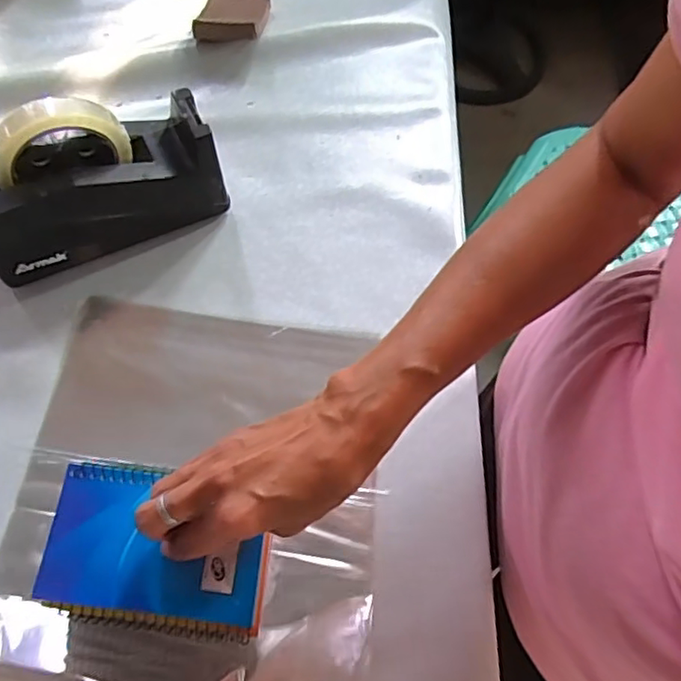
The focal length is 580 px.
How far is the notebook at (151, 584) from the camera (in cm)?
36.0
